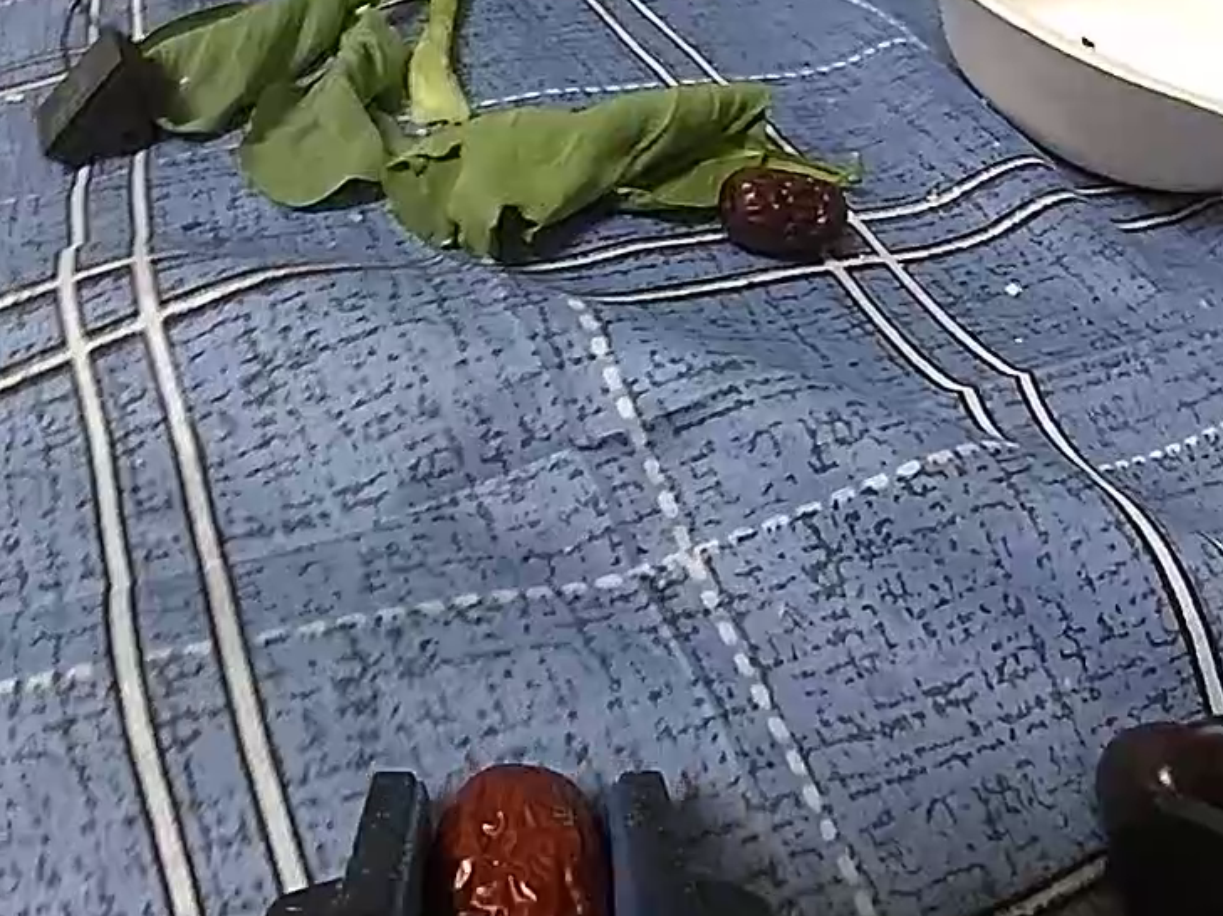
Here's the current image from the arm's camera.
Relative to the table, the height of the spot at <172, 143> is zero centimetres.
